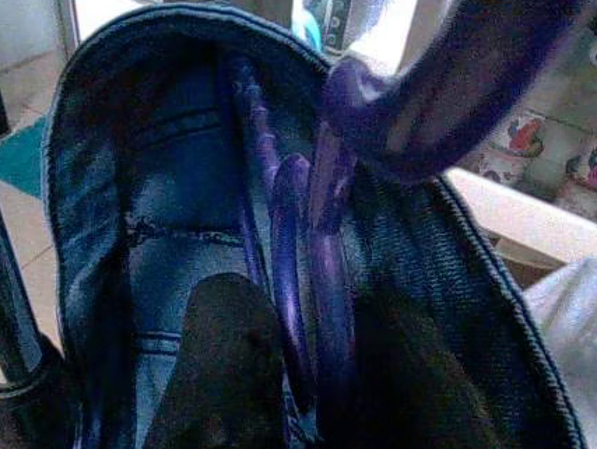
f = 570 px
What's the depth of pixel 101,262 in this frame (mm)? 164 millimeters
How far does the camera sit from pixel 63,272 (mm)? 159 millimeters
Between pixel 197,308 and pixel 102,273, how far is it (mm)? 97 millimeters
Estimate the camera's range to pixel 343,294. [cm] 8 centimeters
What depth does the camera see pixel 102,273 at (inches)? 7 inches
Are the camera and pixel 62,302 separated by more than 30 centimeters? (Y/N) N
